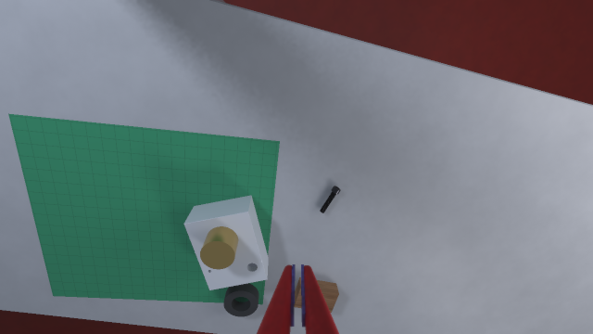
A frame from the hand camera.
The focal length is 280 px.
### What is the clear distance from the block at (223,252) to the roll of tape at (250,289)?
3.8cm

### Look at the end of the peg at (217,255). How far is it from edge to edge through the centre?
4.4cm

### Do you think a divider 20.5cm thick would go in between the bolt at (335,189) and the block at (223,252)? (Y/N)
N

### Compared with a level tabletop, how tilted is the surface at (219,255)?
0°

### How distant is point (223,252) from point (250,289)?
14.8cm

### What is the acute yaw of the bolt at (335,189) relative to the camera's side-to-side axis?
61°

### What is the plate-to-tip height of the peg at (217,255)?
3.2cm

